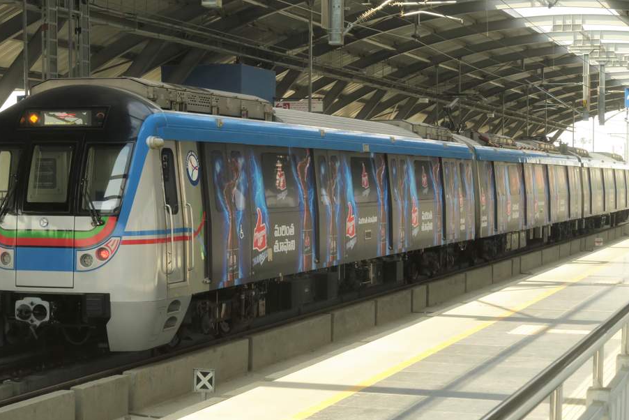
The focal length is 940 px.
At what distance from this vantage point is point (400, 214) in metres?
18.7

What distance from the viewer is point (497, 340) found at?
1248cm

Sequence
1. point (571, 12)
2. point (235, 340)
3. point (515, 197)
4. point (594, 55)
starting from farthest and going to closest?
point (594, 55), point (571, 12), point (515, 197), point (235, 340)

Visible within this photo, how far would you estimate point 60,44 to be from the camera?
28990 mm

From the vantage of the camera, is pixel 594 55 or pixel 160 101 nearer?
pixel 160 101

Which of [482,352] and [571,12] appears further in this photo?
[571,12]

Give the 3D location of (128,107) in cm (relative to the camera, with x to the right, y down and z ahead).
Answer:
(-219, -120, 1109)

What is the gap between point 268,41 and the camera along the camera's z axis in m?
38.0

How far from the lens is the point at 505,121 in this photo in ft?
258

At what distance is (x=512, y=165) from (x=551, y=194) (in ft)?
17.3

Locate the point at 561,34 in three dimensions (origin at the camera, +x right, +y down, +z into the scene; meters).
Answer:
(11.88, -8.45, 45.57)

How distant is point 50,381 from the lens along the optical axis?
1102 centimetres

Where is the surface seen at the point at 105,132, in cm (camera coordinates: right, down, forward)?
(-246, -91, 1110)

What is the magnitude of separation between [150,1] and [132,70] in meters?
2.36

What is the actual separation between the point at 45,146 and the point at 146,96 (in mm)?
1364

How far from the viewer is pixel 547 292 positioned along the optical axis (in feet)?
59.1

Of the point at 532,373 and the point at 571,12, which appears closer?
the point at 532,373

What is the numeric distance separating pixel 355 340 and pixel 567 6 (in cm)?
2662

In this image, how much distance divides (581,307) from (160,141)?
8550 mm

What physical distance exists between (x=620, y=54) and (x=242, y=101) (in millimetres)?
40375

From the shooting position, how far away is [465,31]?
4278 cm

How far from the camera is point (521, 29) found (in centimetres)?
4587

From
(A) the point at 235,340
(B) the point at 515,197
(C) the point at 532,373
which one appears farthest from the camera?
(B) the point at 515,197
